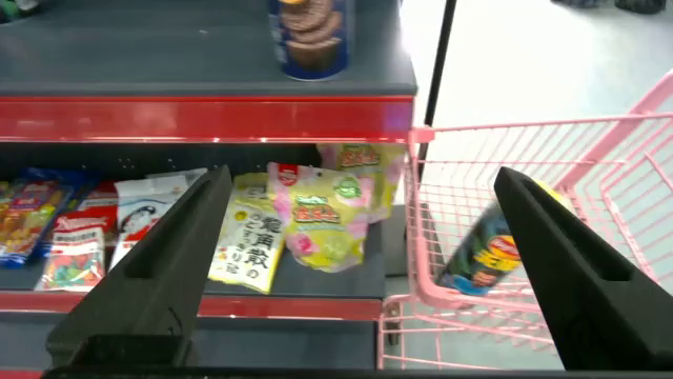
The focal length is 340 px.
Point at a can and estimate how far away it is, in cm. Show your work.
Position in the image: (311, 22)
Endpoints: (273, 40), (349, 40)
Apparent span = 349 - 273 = 76 px
Real span ≈ 6.3 cm
Distance = focal length · real span / apparent span = 340 · 6.3 / 76 = 28.2 cm
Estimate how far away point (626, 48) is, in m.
2.24
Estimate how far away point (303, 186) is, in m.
0.55
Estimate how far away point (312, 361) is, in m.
0.90
